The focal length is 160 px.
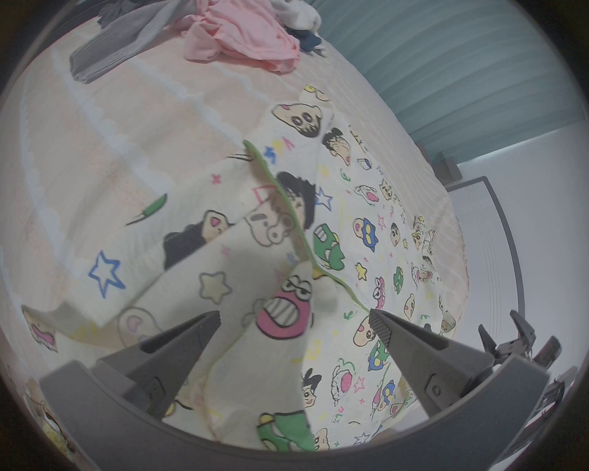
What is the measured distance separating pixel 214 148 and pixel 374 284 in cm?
22.3

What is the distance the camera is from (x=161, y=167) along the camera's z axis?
0.09 meters

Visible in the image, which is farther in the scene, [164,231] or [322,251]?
[322,251]

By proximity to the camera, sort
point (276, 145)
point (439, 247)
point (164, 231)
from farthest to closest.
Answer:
point (439, 247), point (276, 145), point (164, 231)

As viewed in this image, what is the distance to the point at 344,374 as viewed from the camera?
13.7 centimetres

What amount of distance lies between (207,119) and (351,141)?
214 millimetres

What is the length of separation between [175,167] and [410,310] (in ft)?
1.22

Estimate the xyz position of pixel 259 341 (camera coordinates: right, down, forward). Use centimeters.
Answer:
(-2.4, 7.5, 9.8)

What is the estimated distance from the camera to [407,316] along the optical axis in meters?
0.22

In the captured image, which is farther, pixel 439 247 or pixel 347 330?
pixel 439 247

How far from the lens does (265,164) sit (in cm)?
9.9

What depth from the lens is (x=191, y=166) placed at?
0.10m

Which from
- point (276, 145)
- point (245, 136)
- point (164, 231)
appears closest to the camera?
point (164, 231)

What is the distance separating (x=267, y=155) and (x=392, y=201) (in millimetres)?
268

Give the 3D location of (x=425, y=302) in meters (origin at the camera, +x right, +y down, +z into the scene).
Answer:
(0.277, 0.142, 0.259)

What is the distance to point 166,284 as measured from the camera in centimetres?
7.7

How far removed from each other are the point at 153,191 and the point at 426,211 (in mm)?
705

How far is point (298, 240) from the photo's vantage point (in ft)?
0.46

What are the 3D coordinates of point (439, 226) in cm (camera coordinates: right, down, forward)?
(58.0, -3.6, 49.4)

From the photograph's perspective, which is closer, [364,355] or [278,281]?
[278,281]

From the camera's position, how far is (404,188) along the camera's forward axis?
1.227ft

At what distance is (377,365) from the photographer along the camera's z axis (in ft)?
0.55

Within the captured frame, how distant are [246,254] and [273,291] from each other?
0.04m
